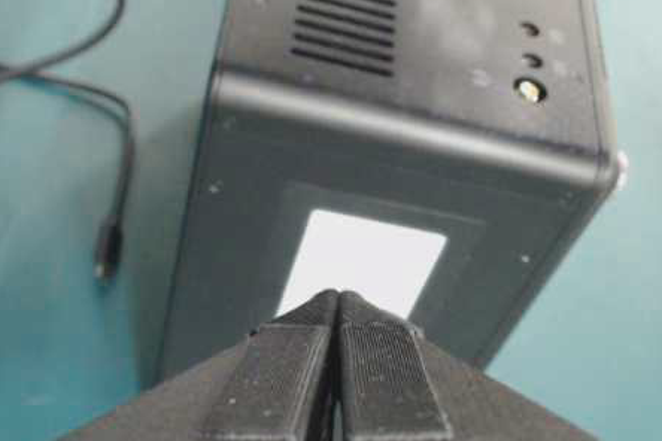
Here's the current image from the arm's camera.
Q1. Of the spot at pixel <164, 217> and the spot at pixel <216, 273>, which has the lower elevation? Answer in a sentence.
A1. The one that's lower is the spot at pixel <164, 217>.

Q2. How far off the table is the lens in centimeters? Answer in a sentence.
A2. The lens's height over the table is 36.5 cm.

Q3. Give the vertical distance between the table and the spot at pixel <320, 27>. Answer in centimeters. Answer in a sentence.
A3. The spot at pixel <320, 27> is 19.7 cm above the table.

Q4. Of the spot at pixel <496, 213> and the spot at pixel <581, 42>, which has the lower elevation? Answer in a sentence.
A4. The one that's lower is the spot at pixel <496, 213>.

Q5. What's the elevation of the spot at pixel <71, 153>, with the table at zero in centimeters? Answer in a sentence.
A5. The spot at pixel <71, 153> is 0.0 cm above the table.

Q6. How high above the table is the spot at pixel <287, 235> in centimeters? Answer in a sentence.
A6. Relative to the table, the height of the spot at pixel <287, 235> is 14.3 cm.

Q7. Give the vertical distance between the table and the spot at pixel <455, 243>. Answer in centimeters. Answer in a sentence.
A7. Measured up from the table, the spot at pixel <455, 243> is at 15.4 cm.

